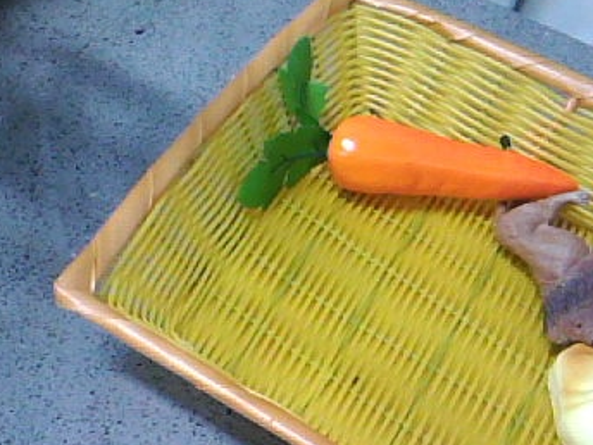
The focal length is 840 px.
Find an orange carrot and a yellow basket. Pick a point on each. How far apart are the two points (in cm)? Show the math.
Orange carrot: pixel (376, 156), depth ≈ 45.6 cm
Yellow basket: pixel (369, 328), depth ≈ 43.9 cm
Offset across the image ≈ 9.3 cm
Depth offset = 45.6 − 43.9 = 1.7 cm
Straight-line distance = √(offset across the image² + depth offset²) = √(9.3² + 1.7²) = 9.5 cm
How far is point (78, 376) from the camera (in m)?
0.411
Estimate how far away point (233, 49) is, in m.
0.554
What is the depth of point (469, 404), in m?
0.423
